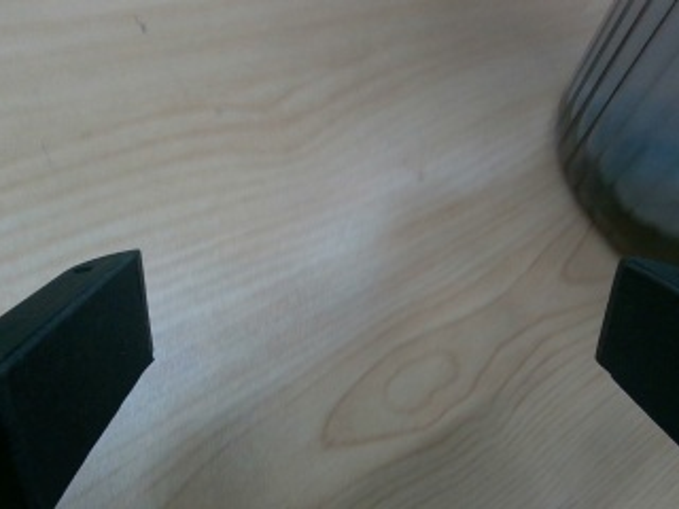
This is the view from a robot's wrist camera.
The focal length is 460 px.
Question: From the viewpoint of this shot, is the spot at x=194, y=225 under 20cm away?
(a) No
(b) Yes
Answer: b

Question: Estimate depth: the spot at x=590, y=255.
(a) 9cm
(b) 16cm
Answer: b

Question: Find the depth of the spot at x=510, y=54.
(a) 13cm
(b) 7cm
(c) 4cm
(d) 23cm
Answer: d

